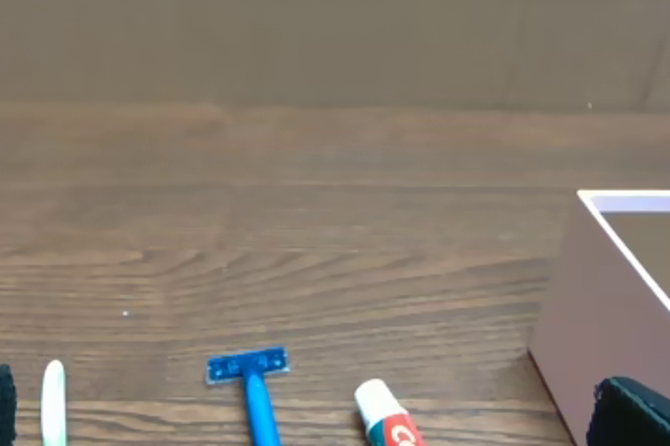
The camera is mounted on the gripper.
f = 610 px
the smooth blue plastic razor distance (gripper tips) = 0.215m
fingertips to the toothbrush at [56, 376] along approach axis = 0.157m
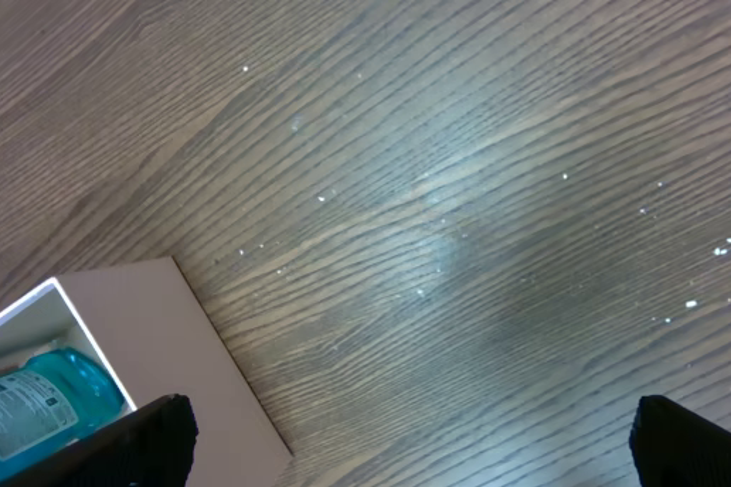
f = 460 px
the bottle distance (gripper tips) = 0.355m
